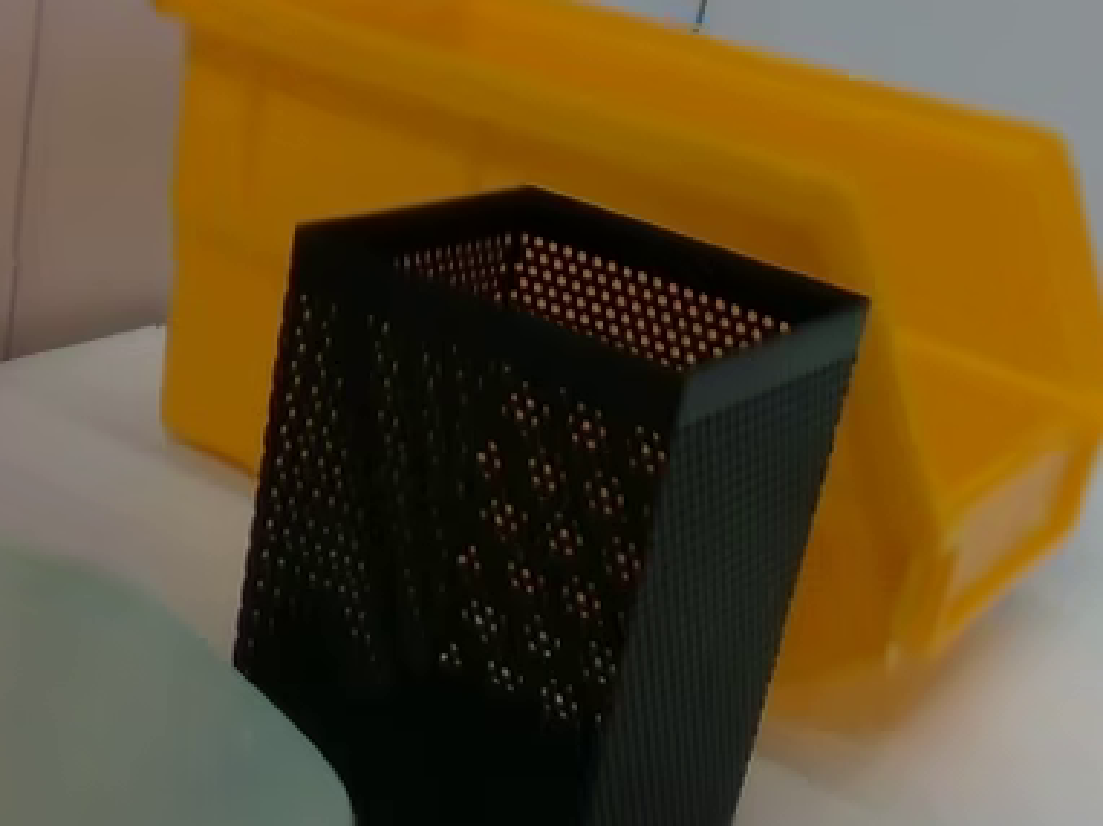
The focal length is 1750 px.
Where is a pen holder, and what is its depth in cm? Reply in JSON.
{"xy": [541, 576], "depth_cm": 25.4}
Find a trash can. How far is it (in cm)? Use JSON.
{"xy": [757, 226], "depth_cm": 33.8}
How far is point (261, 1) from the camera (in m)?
0.388
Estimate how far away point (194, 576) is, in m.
0.387
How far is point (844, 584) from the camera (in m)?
0.345
